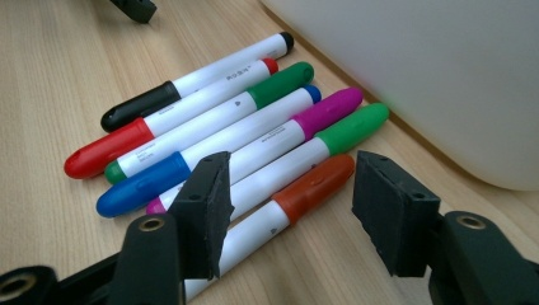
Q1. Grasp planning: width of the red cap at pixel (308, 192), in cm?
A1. 1.5cm

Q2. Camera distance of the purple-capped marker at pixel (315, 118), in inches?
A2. 6.1in

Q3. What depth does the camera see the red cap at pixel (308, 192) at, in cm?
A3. 13.3cm

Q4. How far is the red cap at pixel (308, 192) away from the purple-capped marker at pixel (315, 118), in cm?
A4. 4.5cm

